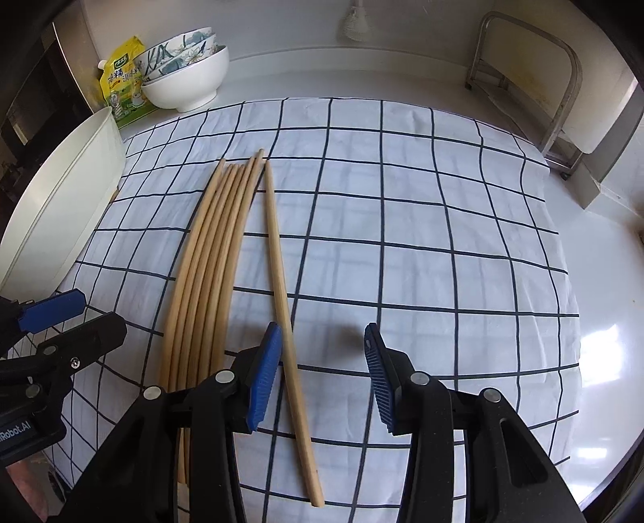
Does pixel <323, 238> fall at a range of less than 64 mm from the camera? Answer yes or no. No.
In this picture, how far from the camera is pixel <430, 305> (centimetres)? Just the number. 13.2
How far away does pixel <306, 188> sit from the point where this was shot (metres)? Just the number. 0.173
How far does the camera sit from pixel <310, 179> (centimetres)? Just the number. 17.7
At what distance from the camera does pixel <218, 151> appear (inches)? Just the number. 7.9
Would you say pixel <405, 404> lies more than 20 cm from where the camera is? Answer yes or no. No.
